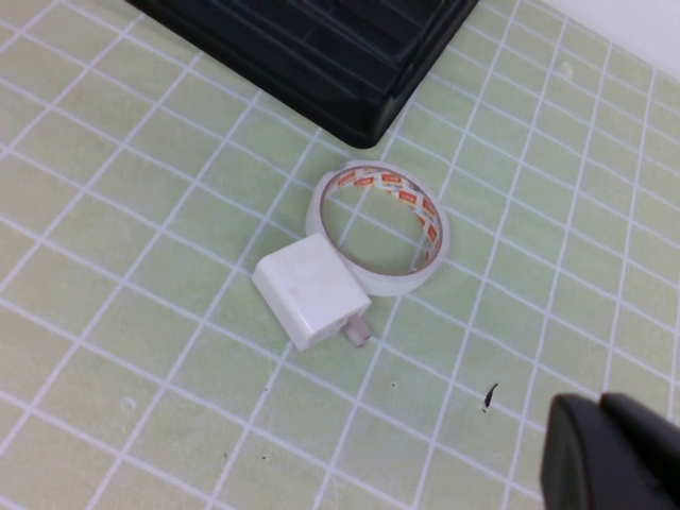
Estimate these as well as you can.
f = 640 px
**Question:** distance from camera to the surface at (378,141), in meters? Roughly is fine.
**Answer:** 0.48 metres

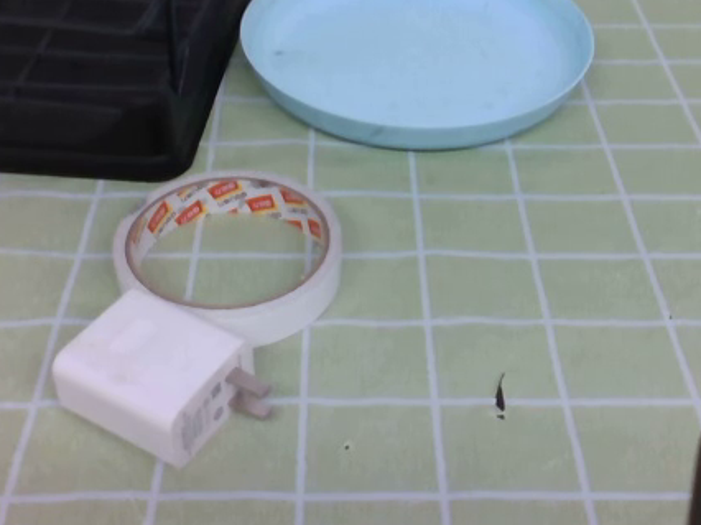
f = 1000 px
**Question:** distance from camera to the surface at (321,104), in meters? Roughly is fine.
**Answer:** 0.53 metres

